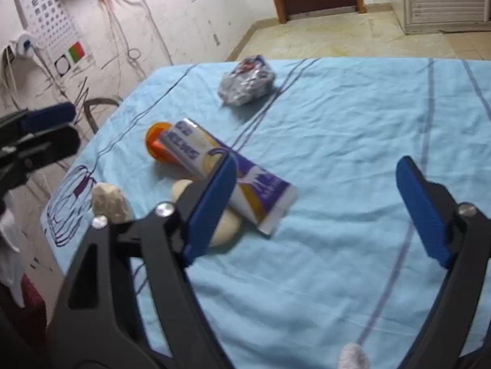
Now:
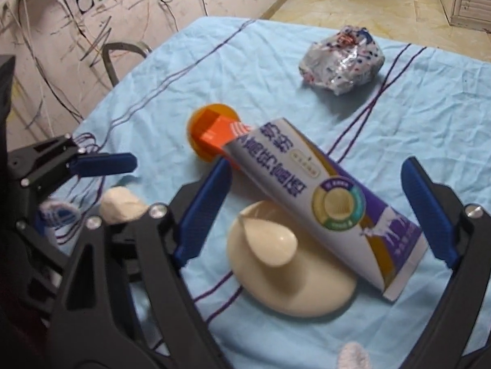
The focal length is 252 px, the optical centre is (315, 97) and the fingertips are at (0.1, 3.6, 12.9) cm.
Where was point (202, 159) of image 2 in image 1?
[159, 162]
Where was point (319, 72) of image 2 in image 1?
[230, 93]
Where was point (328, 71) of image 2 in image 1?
[233, 90]
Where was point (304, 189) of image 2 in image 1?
[198, 155]
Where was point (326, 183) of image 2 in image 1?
[211, 151]
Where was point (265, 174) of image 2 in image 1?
[178, 150]
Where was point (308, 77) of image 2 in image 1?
[225, 98]
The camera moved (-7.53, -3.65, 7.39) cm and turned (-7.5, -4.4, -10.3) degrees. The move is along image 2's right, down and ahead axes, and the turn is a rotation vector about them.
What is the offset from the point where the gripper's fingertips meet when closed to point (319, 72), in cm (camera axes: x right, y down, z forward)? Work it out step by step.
In image 1: (230, 93)
Lens distortion: too large to triangulate
Estimated depth ≈ 20.6 cm
Right of the camera = (x − centre x) × depth / focal length = (319 − 315) × 20.6 / 252 = 0.3 cm
Down from the camera = (y − centre y) × depth / focal length = (72 − 97) × 20.6 / 252 = -2.0 cm
From the fingertips = (right, down, depth) − fingertips = (0.3, -2.0, 20.6) − (0.1, 3.6, 12.9) = (0.2, -5.6, 7.7) cm
Would closing now pinch that exact spot? no
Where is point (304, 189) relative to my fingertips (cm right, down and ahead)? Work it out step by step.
In image 1: (198, 155)
Lens distortion: large, but it has little effect on this depth
With the camera's turn undone = (198, 155) rotated by (7.5, 4.4, 10.3) degrees = (217, 101)
Disparity in y = 101 − 189 = -88 px
Pixels from centre = 101 − 97 = 4 px
Depth = (focal length × move down − pixels from centre × move ahead) / disparity = (252 × (-3.65) − 4 × 7.39) / (-88) = (-919.8 − 29.56) / (-88) = -949.36 / (-88) = 10.8 cm
Right of the camera ≈ -0.5 cm
Down from the camera ≈ 4.2 cm
From the fingertips = (right, down, depth) − fingertips = (-0.5, 4.2, 10.8) − (0.1, 3.6, 12.9) = (-0.6, 0.6, -2.1) cm
Would closing now pinch that exact spot? yes
